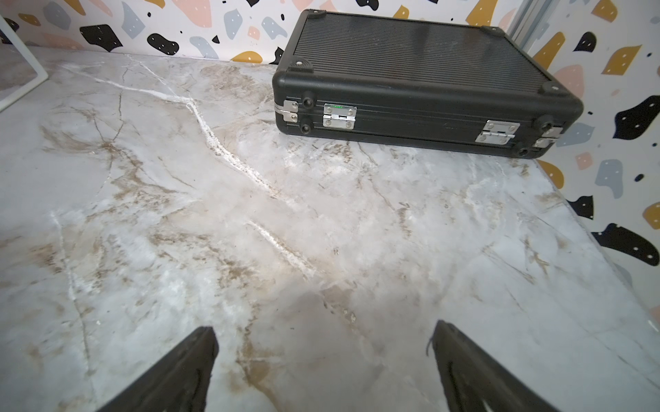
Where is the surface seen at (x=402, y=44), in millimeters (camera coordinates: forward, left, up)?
(277, -92, 180)

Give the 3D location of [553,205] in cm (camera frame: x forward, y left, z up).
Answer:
(21.8, -21.6, -0.1)

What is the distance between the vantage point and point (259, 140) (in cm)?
25.2

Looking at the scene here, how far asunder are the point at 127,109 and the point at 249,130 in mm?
152

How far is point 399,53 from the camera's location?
0.857 feet

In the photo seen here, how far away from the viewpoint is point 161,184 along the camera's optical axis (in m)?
0.21

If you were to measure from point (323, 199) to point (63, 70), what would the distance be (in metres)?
0.41

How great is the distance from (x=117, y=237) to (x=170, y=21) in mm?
364

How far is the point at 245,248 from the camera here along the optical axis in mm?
176

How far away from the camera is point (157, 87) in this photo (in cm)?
30.5

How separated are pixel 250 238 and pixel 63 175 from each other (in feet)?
0.61

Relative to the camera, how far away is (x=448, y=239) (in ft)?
0.62

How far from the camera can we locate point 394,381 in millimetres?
132

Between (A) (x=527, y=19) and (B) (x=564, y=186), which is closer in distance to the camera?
(B) (x=564, y=186)

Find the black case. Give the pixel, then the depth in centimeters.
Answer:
(421,82), 22.2 centimeters

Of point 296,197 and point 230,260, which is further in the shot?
point 296,197

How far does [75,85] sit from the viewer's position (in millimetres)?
296

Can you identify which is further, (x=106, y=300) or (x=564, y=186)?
(x=564, y=186)
